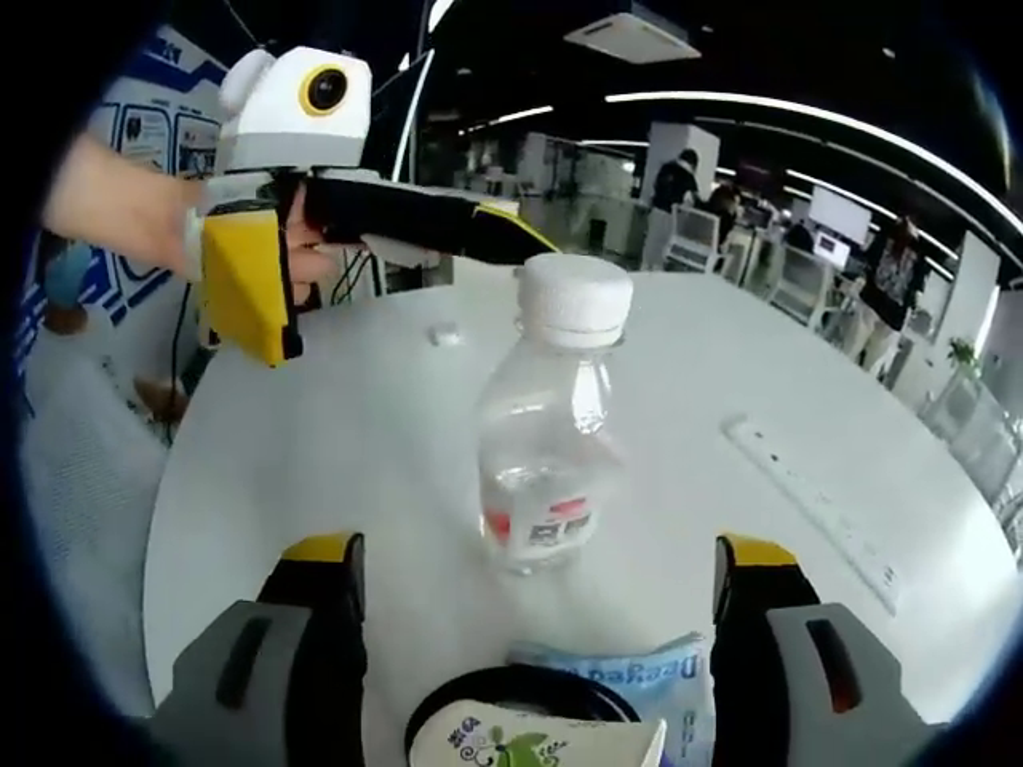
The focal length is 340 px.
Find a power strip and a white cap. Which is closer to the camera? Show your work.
Power strip: at (752, 438), depth ≈ 30.0 cm
White cap: at (573, 296), depth ≈ 8.4 cm
Depths: 8.4 < 30.0
Answer: white cap
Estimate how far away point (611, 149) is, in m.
3.641
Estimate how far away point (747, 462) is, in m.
0.272
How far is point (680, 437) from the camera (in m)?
0.296
